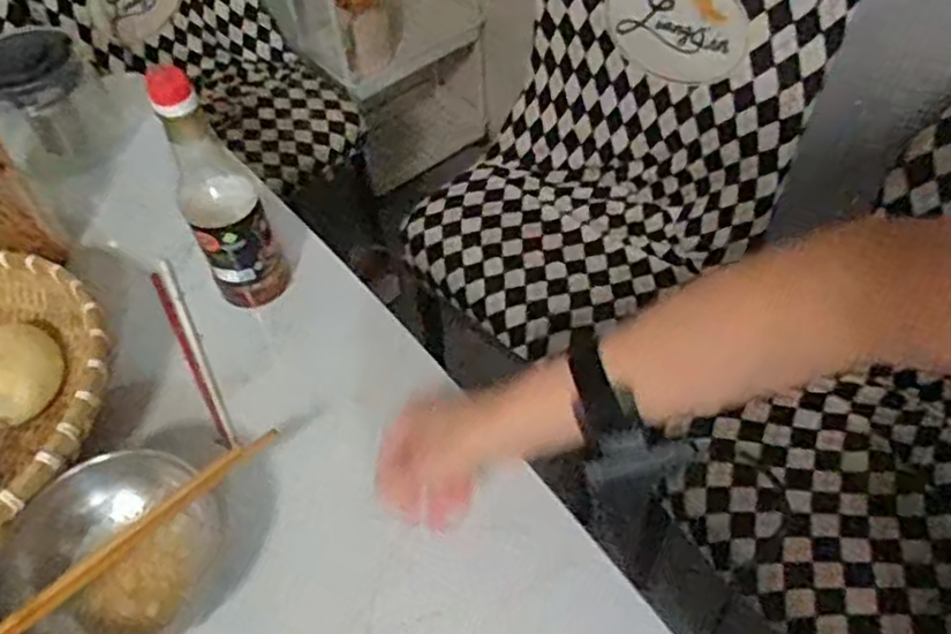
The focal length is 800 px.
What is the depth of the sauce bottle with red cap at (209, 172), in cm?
67.3
